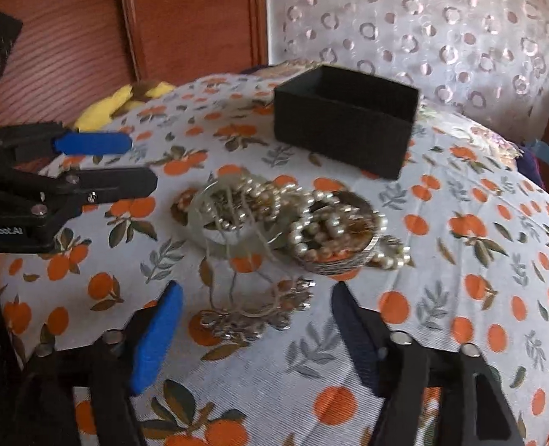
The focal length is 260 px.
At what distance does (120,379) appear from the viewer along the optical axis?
5.3 centimetres

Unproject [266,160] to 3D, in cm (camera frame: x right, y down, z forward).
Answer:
(-0.7, -5.6, 22.9)

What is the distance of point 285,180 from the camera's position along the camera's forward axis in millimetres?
211

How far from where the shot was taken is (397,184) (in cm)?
20.9

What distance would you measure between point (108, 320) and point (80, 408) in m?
0.062

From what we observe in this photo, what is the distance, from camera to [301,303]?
131 mm

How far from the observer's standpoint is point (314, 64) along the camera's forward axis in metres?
1.242

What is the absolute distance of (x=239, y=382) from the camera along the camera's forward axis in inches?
4.33

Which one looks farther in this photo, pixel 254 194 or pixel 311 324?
pixel 254 194

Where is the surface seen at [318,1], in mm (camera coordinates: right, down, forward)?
(394, -1770, 1489)

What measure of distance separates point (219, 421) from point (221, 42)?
4.235 ft

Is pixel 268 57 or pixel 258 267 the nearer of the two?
pixel 258 267

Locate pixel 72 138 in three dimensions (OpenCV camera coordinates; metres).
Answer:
(-0.139, -0.059, 0.132)

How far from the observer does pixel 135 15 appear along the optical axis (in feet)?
1.847

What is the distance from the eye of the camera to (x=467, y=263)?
6.03 inches

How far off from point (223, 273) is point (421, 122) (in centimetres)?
32.5

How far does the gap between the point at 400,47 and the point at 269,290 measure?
2115 millimetres

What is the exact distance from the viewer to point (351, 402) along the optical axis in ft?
0.333

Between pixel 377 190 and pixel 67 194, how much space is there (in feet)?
0.694

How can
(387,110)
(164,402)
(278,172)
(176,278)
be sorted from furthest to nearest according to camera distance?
(387,110) > (278,172) > (176,278) > (164,402)

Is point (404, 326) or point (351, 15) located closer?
point (404, 326)

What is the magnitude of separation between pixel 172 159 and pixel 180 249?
0.113 m

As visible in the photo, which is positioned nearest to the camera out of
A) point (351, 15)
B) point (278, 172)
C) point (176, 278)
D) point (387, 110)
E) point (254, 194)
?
point (176, 278)
